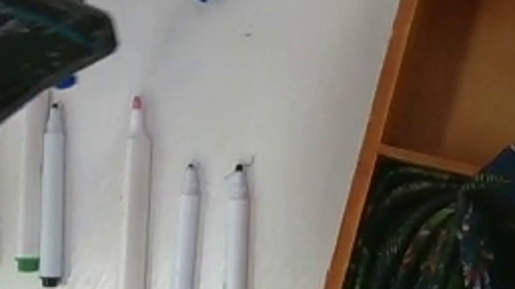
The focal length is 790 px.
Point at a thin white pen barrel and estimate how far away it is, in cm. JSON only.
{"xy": [55, 135], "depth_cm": 36.0}
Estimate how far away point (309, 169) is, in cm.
33.6
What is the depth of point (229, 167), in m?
0.345
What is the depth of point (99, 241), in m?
0.361
